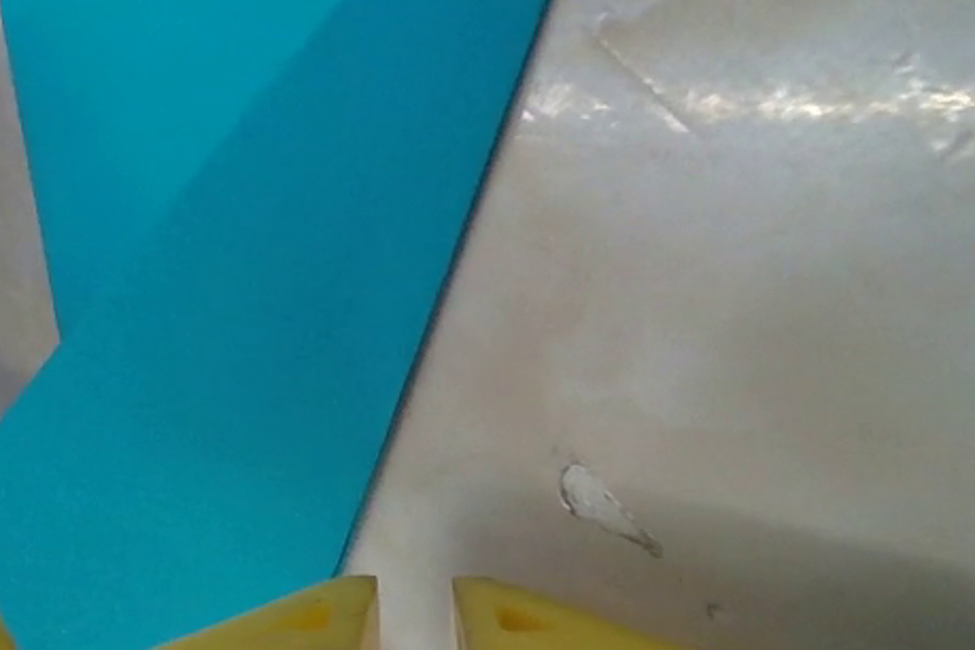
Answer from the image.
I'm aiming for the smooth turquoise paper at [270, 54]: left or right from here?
Left.

